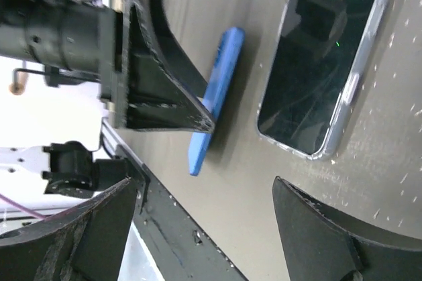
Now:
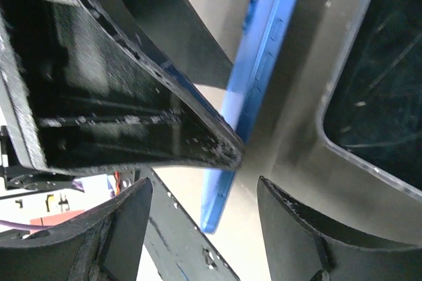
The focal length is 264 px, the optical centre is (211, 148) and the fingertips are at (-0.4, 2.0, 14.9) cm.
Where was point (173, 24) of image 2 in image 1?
[178, 63]
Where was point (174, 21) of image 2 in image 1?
[179, 61]
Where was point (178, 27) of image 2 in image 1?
[181, 64]
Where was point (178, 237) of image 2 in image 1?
[175, 229]
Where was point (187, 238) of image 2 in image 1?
[182, 227]
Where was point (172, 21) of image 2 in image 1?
[178, 61]
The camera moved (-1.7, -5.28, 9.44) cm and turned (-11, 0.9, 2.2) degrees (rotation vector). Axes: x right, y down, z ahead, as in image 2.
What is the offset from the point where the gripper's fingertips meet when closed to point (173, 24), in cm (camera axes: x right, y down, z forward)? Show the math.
In image 1: (178, 63)
Lens distortion: too large to triangulate
Depth ≈ 15.3 cm
Right of the camera = (x - centre x) * depth / focal length = (173 - 211) * 15.3 / 264 = -2.2 cm
Down from the camera = (y - centre y) * depth / focal length = (24 - 148) * 15.3 / 264 = -7.2 cm
From the fingertips = (right, down, depth) - fingertips = (-2.2, -7.2, 15.3) - (-0.4, 2.0, 14.9) = (-1.8, -9.2, 0.4) cm
Between the fingers? no
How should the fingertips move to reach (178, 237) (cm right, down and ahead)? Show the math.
In image 1: (175, 229)
Lens distortion: small
Corrected for the turn = (175, 229) rotated by (11, -0.9, -2.2) degrees = (174, 177)
Parallax in y = 177 - 237 = -60 px
Pixels from centre = 177 - 148 = 29 px
Depth = (focal length * move down - pixels from centre * move ahead) / parallax = (264 * (-5.28) - 29 * 9.44) / (-60) = (-1393.92 - 273.76) / (-60) = -1667.68 / (-60) = 27.8 cm
Right of the camera = (x - centre x) * depth / focal length = (178 - 211) * 27.8 / 264 = -3.5 cm
Down from the camera = (y - centre y) * depth / focal length = (237 - 148) * 27.8 / 264 = 9.4 cm
From the fingertips = (right, down, depth) - fingertips = (-3.5, 9.4, 27.8) - (-0.4, 2.0, 14.9) = (-3.1, 7.4, 12.9) cm
Between the fingers? no
